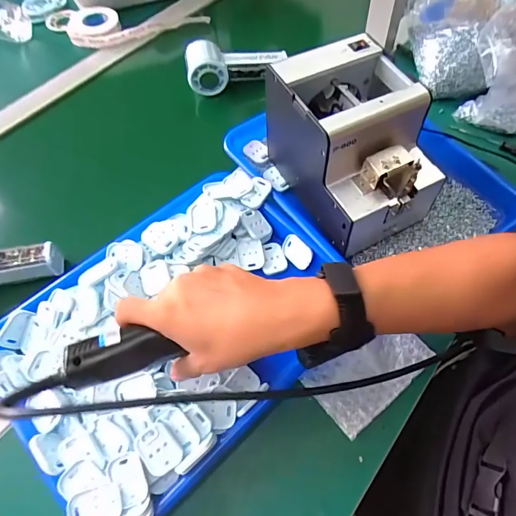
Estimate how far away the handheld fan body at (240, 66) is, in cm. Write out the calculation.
Endpoints: (187, 45), (285, 59)
Actual span ≈ 14.9 cm
Apparent span = √((285 − 187)² + (59 − 45)²) = 99 px
Focal length ≈ 400 px
Distance from the camera = focal length × actual span / apparent span = 400 × 14.9 / 99 = 60.2 cm
